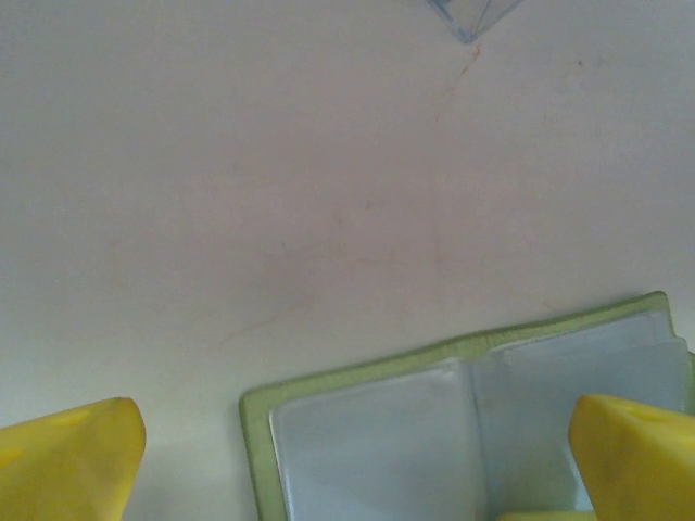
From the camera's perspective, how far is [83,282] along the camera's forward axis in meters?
0.129

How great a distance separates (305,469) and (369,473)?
0.84 inches

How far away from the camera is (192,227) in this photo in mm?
136

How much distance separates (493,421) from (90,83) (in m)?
0.173

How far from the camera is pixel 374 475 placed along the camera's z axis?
0.463ft

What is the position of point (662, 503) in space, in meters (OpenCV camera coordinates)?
(0.050, 0.038, 0.067)

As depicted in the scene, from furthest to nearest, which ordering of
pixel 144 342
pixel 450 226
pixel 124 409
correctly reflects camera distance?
1. pixel 450 226
2. pixel 144 342
3. pixel 124 409

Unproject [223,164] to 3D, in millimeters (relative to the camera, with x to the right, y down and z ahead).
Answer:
(-41, -31, 139)

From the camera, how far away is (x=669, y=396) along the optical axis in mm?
162

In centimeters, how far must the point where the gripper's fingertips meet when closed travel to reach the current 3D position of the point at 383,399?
5.2

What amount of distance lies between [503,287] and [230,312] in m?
0.096

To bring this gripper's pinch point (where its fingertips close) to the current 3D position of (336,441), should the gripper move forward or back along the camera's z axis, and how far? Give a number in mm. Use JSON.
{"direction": "forward", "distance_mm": 46}

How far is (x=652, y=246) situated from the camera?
167 mm

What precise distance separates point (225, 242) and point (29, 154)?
0.210ft

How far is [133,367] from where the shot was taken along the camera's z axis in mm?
130

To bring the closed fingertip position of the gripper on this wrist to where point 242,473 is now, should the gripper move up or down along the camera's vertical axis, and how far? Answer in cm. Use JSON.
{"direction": "down", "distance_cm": 3.3}

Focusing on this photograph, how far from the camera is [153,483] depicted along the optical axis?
129mm

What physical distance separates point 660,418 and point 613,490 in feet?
0.053

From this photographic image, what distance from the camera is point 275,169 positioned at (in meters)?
0.142

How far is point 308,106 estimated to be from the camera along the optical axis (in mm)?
146

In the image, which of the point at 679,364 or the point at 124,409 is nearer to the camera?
the point at 124,409

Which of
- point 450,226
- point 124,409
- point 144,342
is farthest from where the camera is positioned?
point 450,226

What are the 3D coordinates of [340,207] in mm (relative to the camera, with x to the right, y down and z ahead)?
(-3, -18, 145)

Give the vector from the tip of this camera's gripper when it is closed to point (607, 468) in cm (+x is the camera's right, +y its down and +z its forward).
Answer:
(4.8, 0.5, -1.3)

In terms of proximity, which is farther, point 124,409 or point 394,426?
point 394,426

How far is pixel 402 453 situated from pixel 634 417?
8.3 centimetres
